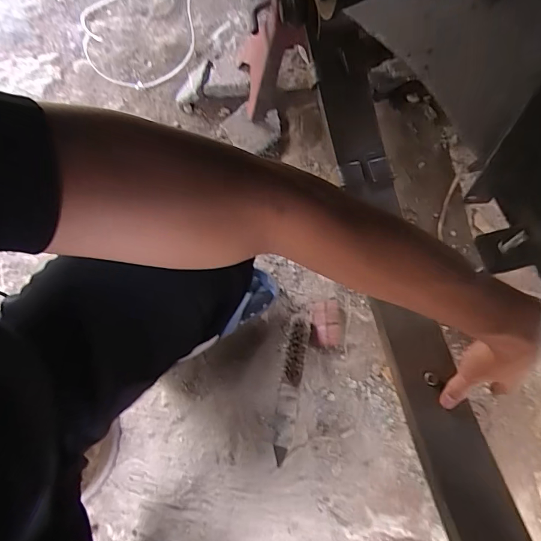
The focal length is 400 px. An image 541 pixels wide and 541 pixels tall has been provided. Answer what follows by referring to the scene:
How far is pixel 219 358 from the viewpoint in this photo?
69.8cm

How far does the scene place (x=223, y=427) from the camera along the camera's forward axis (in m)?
0.66

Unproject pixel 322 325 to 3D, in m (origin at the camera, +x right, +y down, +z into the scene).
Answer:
(0.090, 0.095, 0.688)

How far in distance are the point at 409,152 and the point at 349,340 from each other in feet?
1.31

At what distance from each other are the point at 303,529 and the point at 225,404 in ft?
0.72

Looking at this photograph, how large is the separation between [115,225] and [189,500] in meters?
0.58

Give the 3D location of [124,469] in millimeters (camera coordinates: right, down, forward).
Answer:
(-238, 324, 653)

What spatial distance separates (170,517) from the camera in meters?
0.64

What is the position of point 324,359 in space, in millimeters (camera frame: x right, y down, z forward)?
(92, 150, 678)

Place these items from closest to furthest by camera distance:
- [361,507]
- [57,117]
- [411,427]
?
[57,117] < [411,427] < [361,507]

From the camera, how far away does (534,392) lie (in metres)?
0.66

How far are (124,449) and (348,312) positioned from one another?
0.44m

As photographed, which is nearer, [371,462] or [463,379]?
[463,379]

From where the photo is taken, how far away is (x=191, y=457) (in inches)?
25.85

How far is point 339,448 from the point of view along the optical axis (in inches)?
25.18

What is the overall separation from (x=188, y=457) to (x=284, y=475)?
0.525 feet

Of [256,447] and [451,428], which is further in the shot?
[256,447]

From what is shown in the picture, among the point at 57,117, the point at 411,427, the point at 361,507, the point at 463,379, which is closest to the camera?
the point at 57,117

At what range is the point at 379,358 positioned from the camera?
0.68m

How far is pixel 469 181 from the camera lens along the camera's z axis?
0.79 meters

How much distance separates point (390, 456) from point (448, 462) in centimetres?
22.8

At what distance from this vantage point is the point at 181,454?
25.90 inches
